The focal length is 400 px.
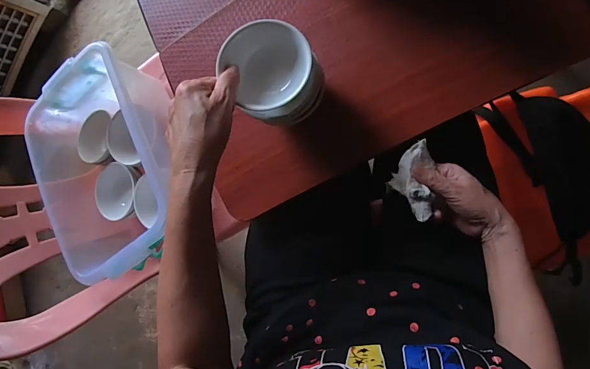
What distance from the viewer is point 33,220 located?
1.954 feet

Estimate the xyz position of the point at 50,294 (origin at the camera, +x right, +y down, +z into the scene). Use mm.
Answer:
(-937, 378, 1241)

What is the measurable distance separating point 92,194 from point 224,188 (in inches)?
11.25

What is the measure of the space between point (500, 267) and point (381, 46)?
306mm

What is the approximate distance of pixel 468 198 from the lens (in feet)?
1.378

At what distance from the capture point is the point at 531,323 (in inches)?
14.17

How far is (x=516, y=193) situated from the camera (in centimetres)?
66.1

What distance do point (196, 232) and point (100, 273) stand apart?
0.270m

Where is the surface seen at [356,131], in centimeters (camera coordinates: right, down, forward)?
(7.6, -6.8, 48.8)

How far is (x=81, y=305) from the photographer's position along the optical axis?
54.8cm

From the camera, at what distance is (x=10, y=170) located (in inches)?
48.40

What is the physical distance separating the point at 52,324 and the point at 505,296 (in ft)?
2.012

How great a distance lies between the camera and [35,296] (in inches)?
48.90

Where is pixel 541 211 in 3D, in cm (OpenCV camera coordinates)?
(46.4, 3.9, 63.9)

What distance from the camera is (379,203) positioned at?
0.483 metres

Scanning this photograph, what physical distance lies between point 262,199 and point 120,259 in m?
0.223

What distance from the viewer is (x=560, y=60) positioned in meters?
0.428

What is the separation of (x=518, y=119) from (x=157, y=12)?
0.657 meters
